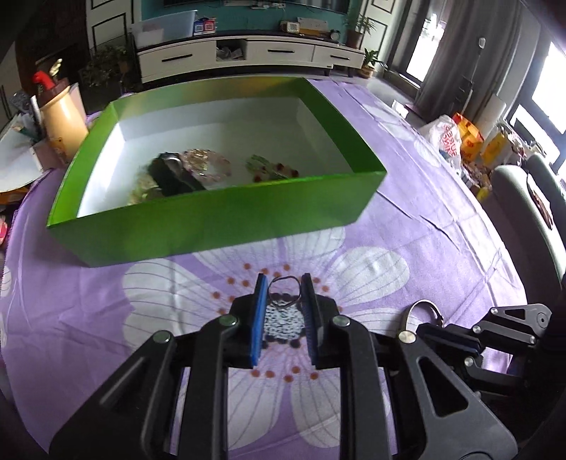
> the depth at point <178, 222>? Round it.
around 5 inches
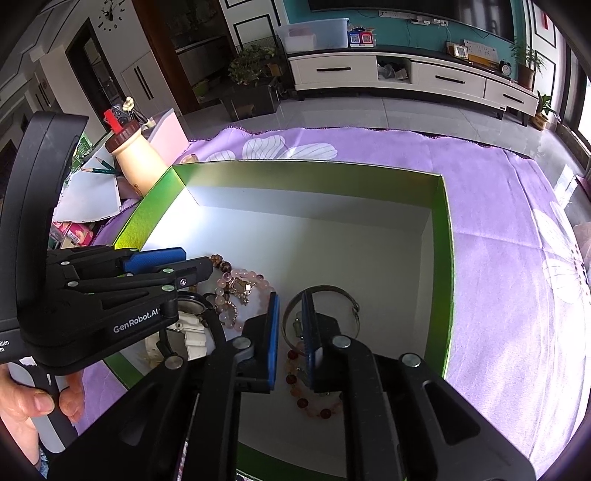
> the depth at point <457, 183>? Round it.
around 9 inches
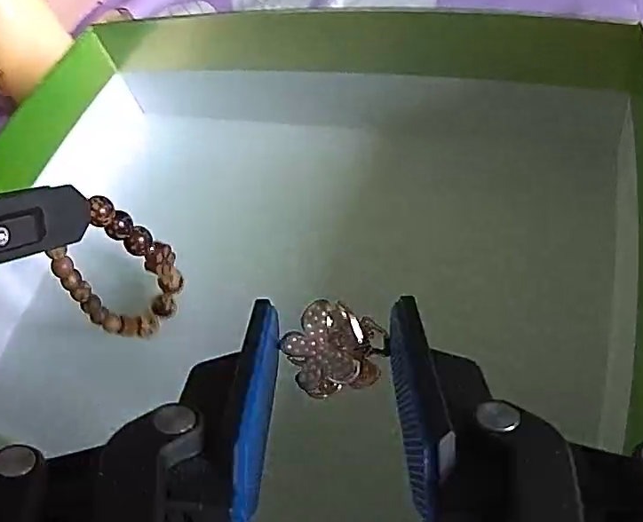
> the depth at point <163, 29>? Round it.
around 10 inches
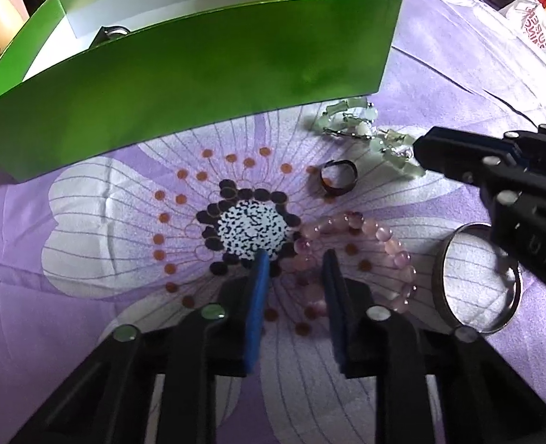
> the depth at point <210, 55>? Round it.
around 5 inches
